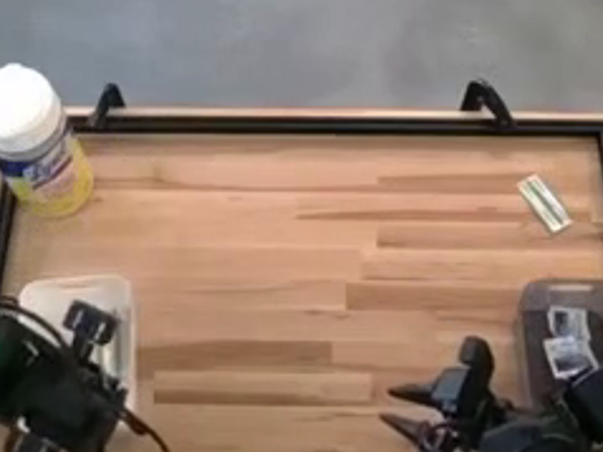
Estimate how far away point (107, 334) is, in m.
0.846
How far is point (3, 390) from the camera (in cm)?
73.7
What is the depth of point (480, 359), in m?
0.889
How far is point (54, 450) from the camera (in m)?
0.837
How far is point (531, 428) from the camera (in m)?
0.740
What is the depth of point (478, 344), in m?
0.895
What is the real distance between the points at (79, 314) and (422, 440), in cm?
38.7
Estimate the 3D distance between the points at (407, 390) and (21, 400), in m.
0.422
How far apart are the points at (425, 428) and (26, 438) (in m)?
0.418
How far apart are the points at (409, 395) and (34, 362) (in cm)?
41.7
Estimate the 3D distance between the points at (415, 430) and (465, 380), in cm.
9.6
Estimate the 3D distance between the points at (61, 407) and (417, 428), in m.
0.377
